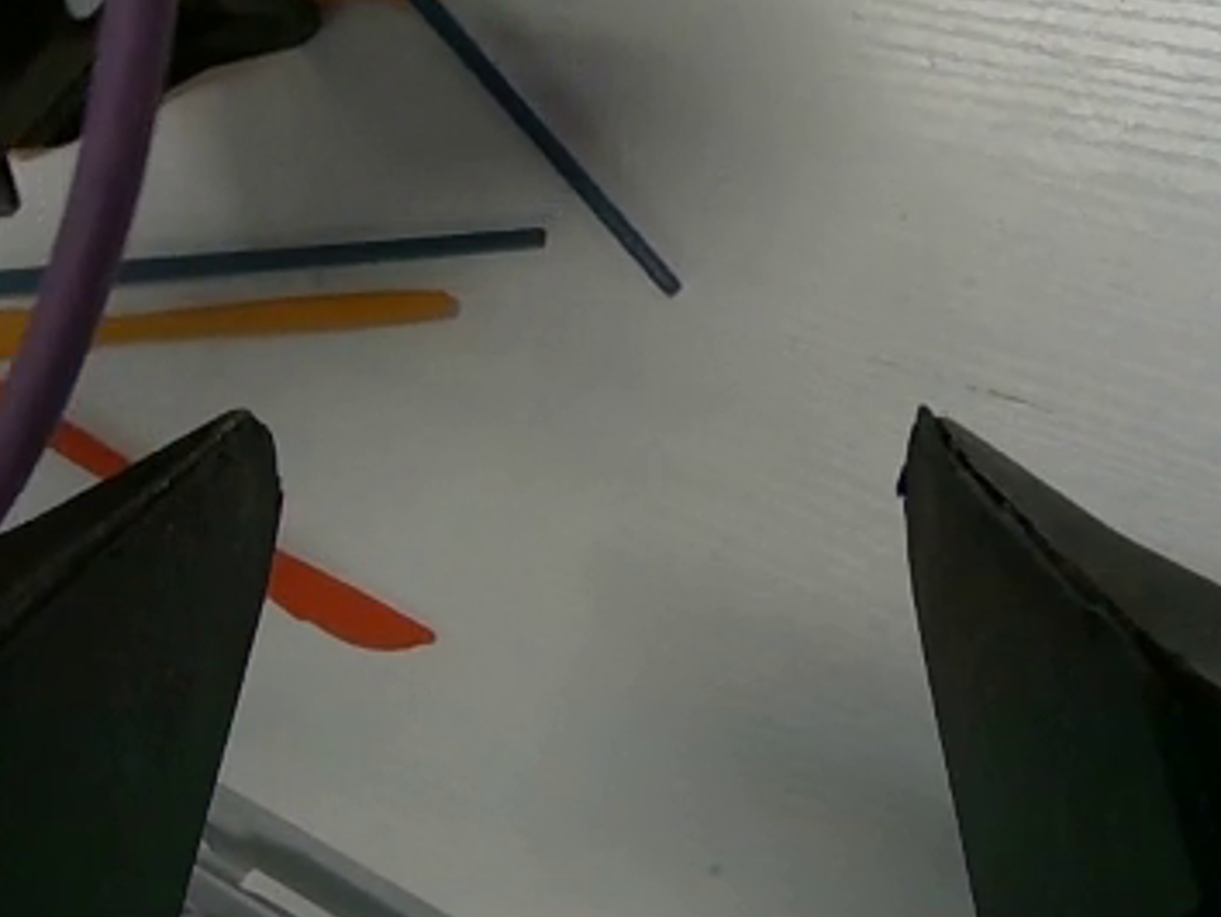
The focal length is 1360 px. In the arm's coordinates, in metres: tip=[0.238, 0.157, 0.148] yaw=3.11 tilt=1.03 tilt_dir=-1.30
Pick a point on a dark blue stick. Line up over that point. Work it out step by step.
Dark blue stick: at (601, 205)
Spot straight below the gripper: (917, 424)
Offset right in the picture ~ -0.071 m
Offset up in the picture ~ 0.048 m
Picture right, in the arm's axes = (cos(yaw), sin(yaw)) = (cos(3.11), sin(3.11)) = (-1.000, 0.032)
Picture up, in the arm's axes = (-sin(yaw), cos(yaw)) = (-0.032, -1.000)
Move = offset right * picture right + offset up * picture up = -0.071 * (-1.000, 0.032) + 0.048 * (-0.032, -1.000) = (0.069, -0.050) m
New position = tip + move = (0.238, 0.157) + (0.069, -0.050) = (0.307, 0.107) m
Distance to move = sqrt(0.069**2 + (-0.050)**2) = 0.085 m
Lined up before moving (within 0.02 m)? 0.085 >= 0.02, so no
